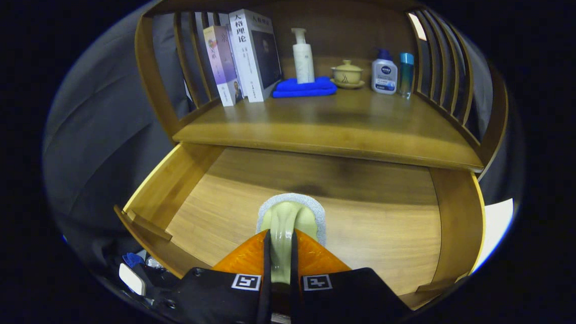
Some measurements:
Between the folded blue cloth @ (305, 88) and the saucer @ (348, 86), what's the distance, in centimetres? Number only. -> 10.9
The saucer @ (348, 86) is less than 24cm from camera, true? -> No.
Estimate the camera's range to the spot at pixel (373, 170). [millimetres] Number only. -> 269
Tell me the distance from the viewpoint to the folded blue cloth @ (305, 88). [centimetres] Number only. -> 30.9
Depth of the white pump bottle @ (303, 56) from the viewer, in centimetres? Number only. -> 29.5
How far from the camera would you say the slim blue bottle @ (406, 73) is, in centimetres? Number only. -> 25.2
